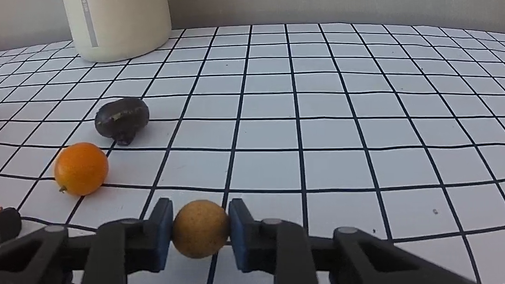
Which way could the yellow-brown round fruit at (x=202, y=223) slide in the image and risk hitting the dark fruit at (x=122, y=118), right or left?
Left.
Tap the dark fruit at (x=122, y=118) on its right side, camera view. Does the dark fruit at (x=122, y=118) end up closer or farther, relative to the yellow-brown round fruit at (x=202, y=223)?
Farther.
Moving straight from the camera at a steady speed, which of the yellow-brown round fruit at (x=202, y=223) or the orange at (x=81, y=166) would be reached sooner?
The yellow-brown round fruit.
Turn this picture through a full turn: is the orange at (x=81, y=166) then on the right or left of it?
Left.
